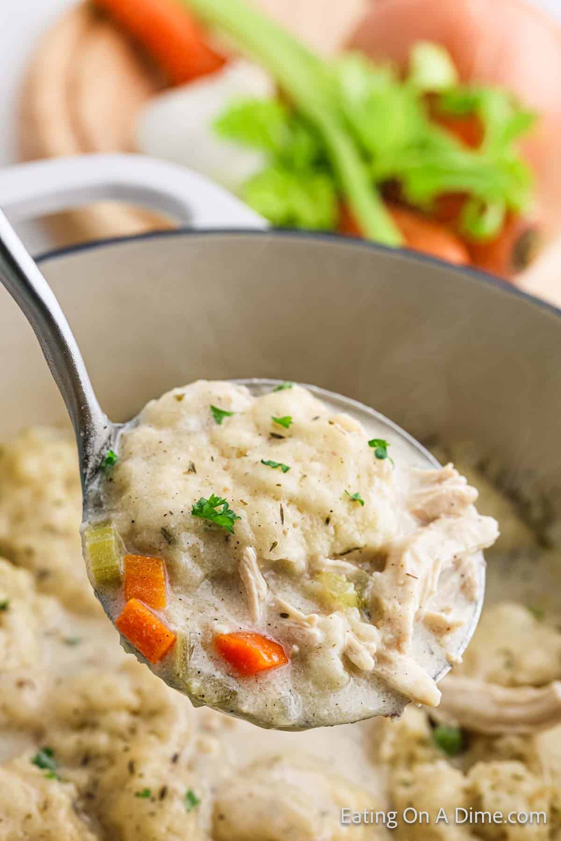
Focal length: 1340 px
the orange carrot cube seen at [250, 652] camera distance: 32.2 cm
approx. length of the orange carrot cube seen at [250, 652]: 1.8 cm
